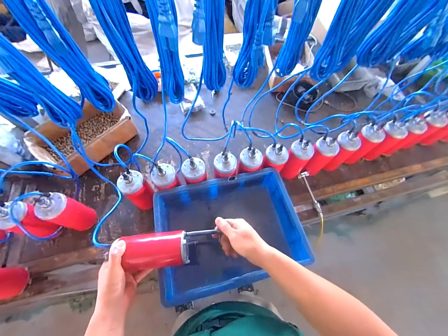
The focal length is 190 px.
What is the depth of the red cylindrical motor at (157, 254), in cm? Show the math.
Edges: (121, 257), (188, 248)
Physical size ≈ 16.3 cm
Size in pixels = √((188 - 121)² + (257 - 248)²) = 68 px
Depth = focal length · physical size / size in pixels = 190 · 16.3 / 68 = 45.5 cm
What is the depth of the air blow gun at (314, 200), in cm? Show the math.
Edges: (299, 173), (323, 217)
Physical size ≈ 18.8 cm
Size in pixels = √((323 - 299)² + (217 - 173)²) = 50 px
Depth = focal length · physical size / size in pixels = 190 · 18.8 / 50 = 71.4 cm
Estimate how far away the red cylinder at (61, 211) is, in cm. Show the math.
Edges: (33, 200), (96, 221)
Physical size ≈ 20.1 cm
Size in pixels = √((96 - 33)² + (221 - 200)²) = 66 px
Depth = focal length · physical size / size in pixels = 190 · 20.1 / 66 = 57.9 cm
